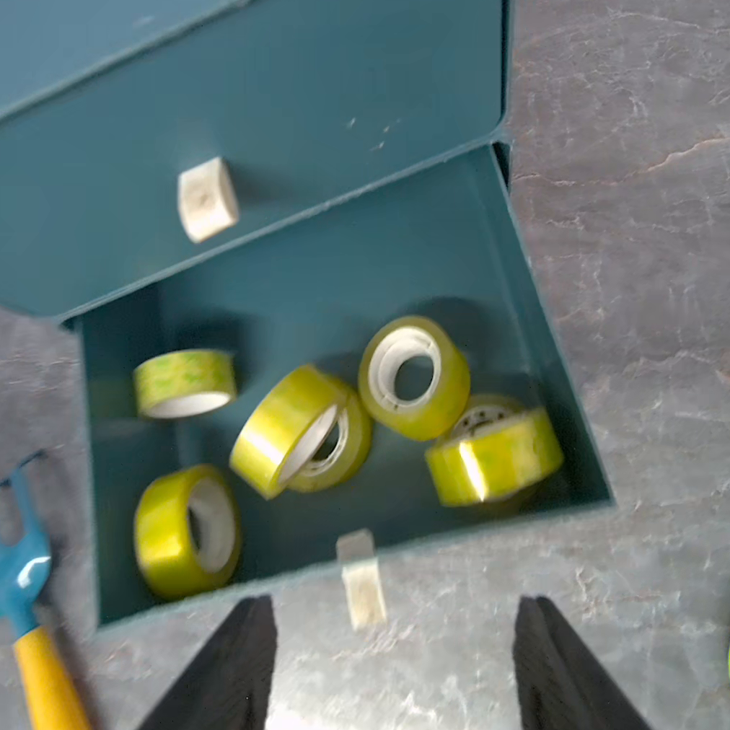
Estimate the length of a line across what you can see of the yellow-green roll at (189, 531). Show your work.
Real size ≈ 4.4 cm
Opposite edges: (136, 547), (239, 517)
Apparent size = √((239 − 136)² + (547 − 517)²) = 107 px
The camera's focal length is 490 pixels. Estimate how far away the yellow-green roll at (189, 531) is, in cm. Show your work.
Distance from the camera = focal length × real size / apparent size = 490 × 4.4 / 107 = 20.1 cm
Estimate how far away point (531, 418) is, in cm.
16.6
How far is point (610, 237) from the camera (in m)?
0.302
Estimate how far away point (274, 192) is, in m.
0.158
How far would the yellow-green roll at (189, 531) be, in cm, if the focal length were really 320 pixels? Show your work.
Distance from the camera = focal length × real size / apparent size = 320 × 4.4 / 107 = 13.2 cm
